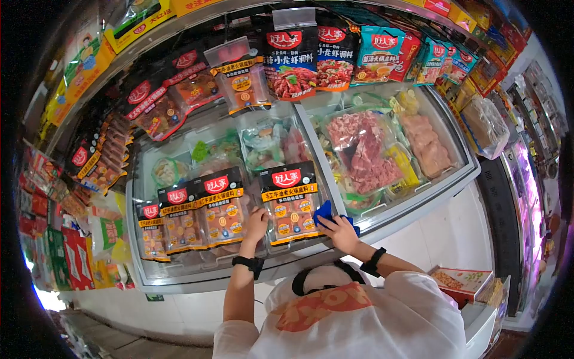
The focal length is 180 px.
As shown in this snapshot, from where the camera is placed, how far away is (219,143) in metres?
0.97

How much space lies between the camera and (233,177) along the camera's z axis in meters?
0.61

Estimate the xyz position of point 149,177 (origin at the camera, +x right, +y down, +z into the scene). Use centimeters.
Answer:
(-75.9, -0.1, 75.6)

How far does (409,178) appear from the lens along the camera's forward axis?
750mm

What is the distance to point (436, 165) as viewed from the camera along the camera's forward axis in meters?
0.81

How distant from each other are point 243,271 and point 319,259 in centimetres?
28.1

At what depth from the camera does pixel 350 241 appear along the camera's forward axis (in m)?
0.48

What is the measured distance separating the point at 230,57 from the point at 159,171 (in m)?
0.81

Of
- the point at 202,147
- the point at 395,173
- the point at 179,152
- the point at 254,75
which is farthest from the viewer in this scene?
the point at 202,147

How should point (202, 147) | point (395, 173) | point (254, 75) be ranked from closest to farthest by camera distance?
1. point (254, 75)
2. point (395, 173)
3. point (202, 147)

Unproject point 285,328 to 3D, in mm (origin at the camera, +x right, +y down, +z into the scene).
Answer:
(-12, 241, 222)

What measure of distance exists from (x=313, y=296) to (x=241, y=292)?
0.556ft

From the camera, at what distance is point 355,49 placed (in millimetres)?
428

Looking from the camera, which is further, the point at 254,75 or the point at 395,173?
the point at 395,173

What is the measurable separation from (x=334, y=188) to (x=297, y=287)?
0.35 meters

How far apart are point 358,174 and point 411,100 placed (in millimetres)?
688

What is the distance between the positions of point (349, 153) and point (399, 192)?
32.3 centimetres

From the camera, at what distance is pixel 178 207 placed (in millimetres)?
569

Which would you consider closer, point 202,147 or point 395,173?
point 395,173

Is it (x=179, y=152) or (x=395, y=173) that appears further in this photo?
(x=179, y=152)

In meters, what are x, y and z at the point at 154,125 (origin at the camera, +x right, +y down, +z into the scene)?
(-0.452, -0.170, 0.455)

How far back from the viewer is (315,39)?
38.9cm

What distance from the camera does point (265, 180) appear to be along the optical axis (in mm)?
661
